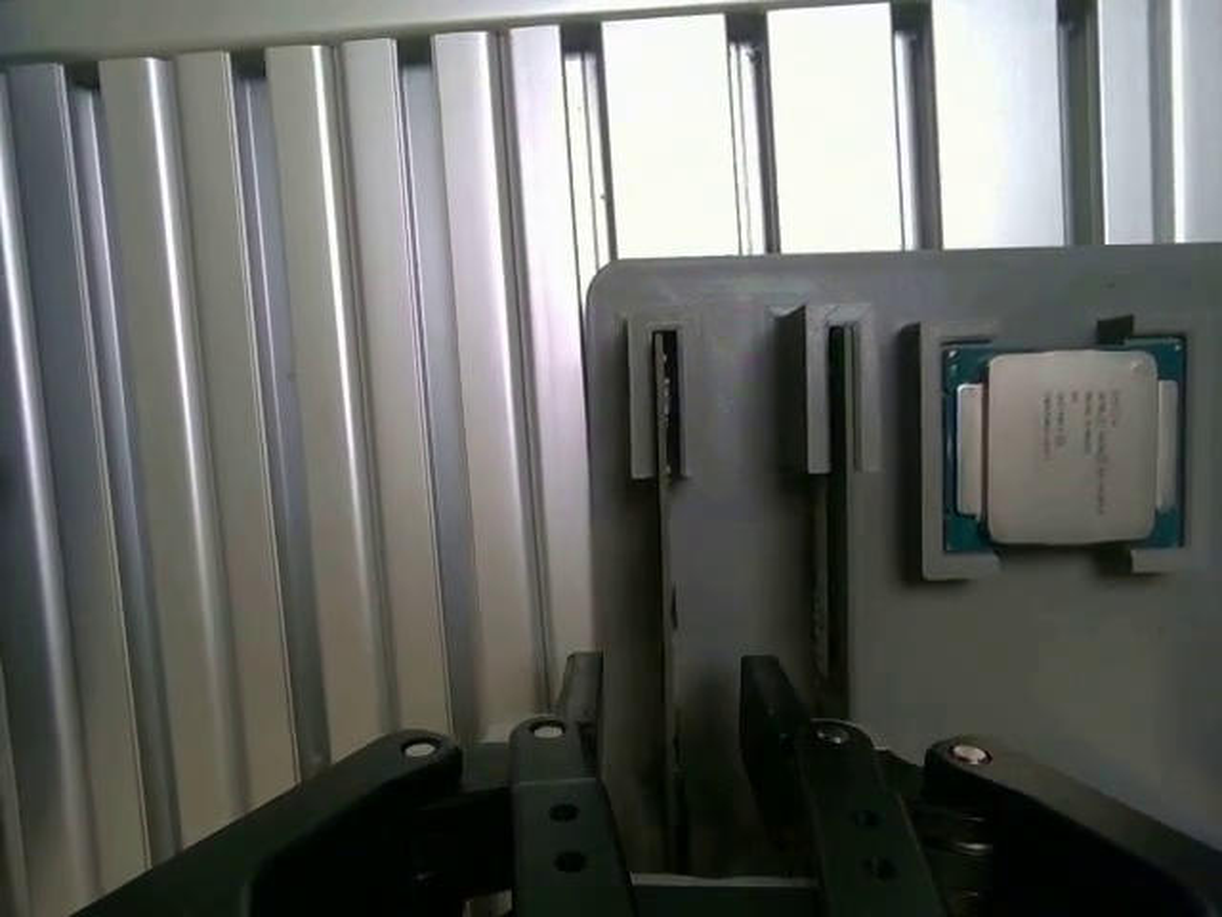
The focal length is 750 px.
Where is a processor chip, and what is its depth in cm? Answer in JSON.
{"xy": [1072, 457], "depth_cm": 16.3}
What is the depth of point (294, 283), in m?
0.185
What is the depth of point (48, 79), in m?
0.182
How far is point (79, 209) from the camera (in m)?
0.185
